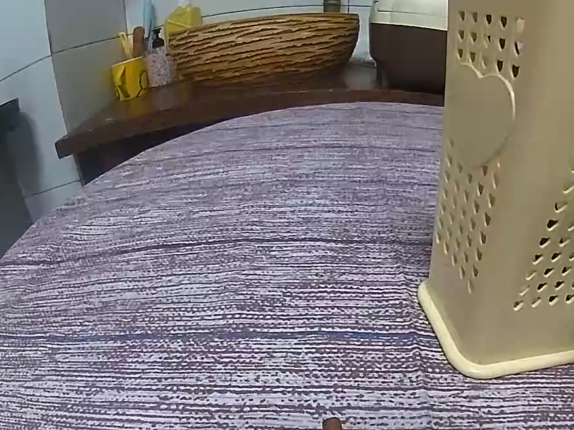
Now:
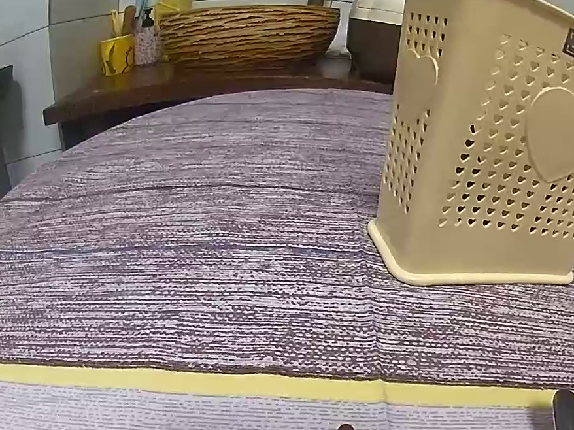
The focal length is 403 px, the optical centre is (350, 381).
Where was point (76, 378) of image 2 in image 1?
out of view
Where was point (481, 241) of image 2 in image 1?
[562, 319]
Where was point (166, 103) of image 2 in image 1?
[182, 129]
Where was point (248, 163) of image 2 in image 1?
[268, 207]
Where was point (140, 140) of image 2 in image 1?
[147, 181]
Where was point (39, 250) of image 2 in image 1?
[33, 335]
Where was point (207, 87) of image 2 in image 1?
[225, 107]
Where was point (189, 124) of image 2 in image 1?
[201, 157]
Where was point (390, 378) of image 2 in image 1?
out of view
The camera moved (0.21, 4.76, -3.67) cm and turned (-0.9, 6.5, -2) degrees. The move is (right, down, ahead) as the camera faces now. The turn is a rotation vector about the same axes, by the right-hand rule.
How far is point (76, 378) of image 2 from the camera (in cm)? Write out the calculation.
In image 1: out of view, so can't triangulate
Depth by eye ≈ 14.0 cm
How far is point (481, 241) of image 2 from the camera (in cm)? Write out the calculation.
In image 1: (562, 319)
Lens distortion: too large to triangulate
Depth by eye ≈ 19.2 cm
